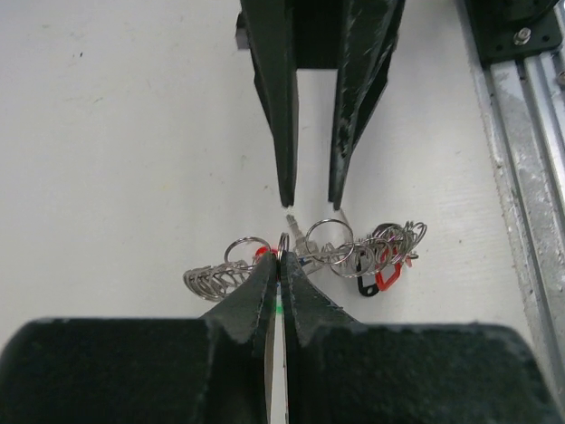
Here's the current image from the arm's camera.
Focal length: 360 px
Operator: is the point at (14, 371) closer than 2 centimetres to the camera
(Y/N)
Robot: N.
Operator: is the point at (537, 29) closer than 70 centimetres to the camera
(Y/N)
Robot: Y.
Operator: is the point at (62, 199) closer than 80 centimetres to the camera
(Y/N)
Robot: Y.
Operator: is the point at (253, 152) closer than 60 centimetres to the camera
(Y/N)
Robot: Y.
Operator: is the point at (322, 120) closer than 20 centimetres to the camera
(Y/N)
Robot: N.
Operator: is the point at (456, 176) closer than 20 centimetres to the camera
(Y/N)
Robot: N.
